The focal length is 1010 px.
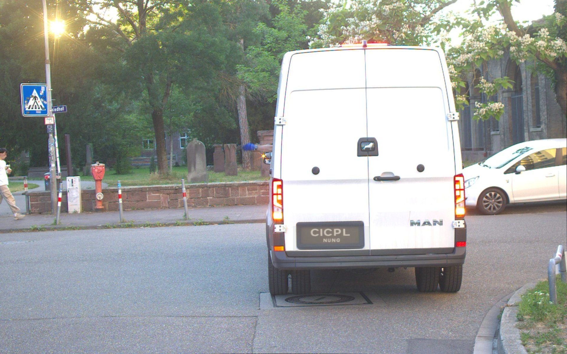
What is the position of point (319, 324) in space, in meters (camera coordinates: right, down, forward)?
(0.34, 1.36, 9.14)

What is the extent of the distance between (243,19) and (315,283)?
38110mm

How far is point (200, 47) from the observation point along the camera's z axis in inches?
1590

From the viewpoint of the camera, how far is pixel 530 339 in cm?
768

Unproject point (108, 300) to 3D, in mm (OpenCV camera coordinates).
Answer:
(-1824, 1329, 10656)

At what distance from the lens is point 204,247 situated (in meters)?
16.6

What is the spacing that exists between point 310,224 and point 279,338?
1520 millimetres

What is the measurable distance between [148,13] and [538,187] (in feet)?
91.2

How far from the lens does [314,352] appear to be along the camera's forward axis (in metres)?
8.02

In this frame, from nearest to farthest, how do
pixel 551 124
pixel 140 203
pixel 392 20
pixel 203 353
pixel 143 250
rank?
pixel 203 353 → pixel 143 250 → pixel 392 20 → pixel 140 203 → pixel 551 124

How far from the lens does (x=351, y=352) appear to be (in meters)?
7.96

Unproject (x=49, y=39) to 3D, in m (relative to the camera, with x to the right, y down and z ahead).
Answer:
(-9.55, -5.48, 41.60)

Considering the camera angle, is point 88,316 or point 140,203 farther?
point 140,203

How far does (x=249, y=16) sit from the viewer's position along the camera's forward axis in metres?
47.9

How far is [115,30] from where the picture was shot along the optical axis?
139ft

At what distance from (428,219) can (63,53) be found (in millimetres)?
34219

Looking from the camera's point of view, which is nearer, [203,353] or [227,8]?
[203,353]

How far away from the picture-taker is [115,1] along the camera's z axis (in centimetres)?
4123

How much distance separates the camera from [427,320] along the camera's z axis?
30.4 feet

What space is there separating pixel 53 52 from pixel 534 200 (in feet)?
83.6

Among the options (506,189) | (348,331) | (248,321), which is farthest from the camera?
(506,189)

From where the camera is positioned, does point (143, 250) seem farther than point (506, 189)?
No

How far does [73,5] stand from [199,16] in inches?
242
